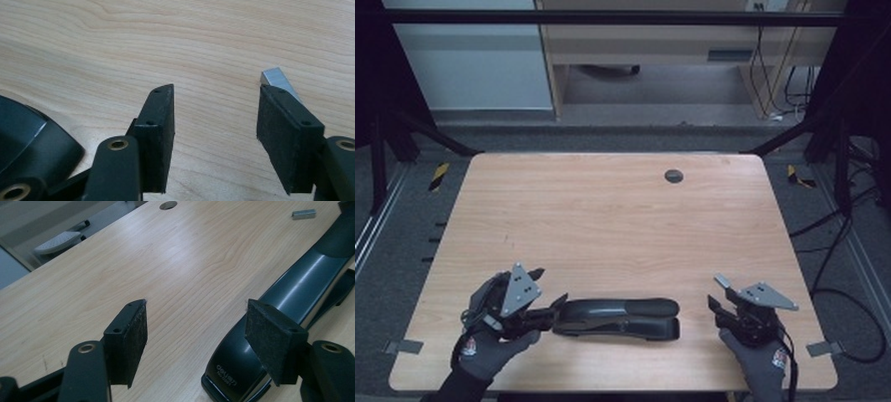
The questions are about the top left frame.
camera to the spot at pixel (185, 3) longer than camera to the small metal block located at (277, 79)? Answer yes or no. Yes.
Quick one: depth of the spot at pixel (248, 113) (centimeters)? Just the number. 15.3
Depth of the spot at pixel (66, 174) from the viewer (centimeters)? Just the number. 14.4
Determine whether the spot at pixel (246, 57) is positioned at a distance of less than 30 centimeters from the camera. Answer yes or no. Yes.
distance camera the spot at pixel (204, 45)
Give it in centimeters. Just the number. 19.5
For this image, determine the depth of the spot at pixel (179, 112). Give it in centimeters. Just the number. 16.0
